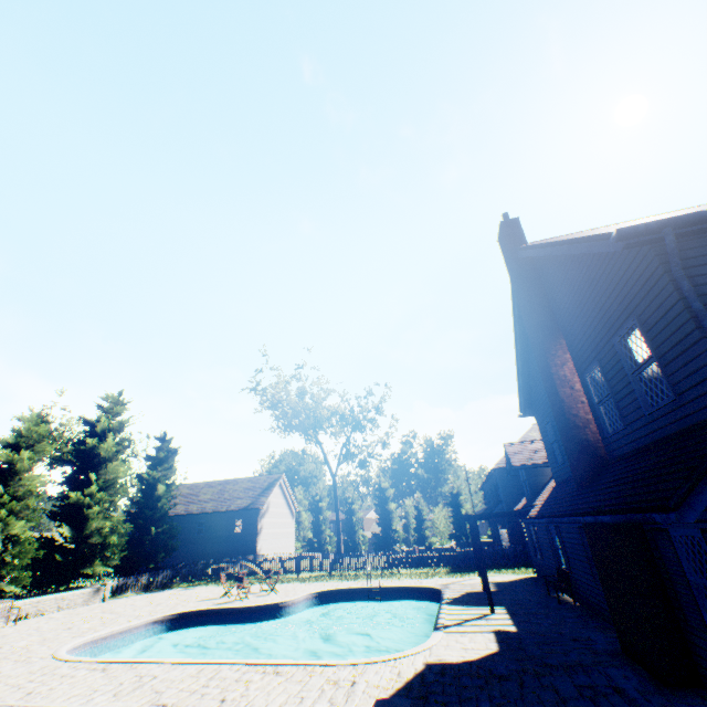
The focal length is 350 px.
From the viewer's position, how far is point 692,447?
4.91 m

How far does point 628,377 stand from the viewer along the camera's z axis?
705 centimetres

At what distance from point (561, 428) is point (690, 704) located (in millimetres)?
5348

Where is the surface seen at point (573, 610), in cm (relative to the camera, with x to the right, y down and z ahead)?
(753, 878, 1208)

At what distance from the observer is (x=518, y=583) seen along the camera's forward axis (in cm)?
1772

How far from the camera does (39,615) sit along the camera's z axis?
17703 mm

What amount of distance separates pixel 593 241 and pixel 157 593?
96.5 ft

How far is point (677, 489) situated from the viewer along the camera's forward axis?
14.3 feet

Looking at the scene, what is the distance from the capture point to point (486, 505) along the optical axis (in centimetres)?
4494

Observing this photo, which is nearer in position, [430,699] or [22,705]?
[22,705]

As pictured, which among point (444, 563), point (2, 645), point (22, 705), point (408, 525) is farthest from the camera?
point (408, 525)

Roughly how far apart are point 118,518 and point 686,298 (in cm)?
3212

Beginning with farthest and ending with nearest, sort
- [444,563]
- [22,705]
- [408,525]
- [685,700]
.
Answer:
1. [408,525]
2. [444,563]
3. [685,700]
4. [22,705]

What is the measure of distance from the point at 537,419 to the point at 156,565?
33167 mm

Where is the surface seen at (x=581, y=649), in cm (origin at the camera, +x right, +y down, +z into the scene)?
(552, 714, 855)

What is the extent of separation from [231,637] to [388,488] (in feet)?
141

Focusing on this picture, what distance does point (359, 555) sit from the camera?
27281mm

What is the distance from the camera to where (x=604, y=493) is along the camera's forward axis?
6836mm

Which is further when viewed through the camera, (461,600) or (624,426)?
(461,600)

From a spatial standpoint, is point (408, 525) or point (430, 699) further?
point (408, 525)

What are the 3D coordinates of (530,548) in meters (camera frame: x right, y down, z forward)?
(10.20, 11.22, 20.34)

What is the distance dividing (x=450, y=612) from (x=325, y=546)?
4788 centimetres

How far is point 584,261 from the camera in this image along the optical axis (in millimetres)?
7988
